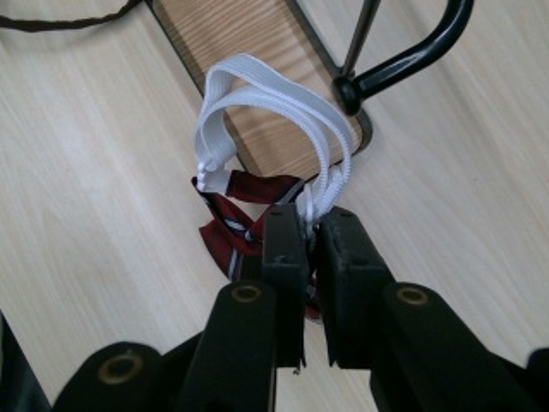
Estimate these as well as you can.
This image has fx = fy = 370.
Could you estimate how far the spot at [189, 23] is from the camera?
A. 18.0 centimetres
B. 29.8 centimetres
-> B.
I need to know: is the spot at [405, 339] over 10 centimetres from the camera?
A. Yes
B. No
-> B.
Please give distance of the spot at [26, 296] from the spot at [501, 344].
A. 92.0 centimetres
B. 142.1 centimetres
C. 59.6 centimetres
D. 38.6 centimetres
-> D.
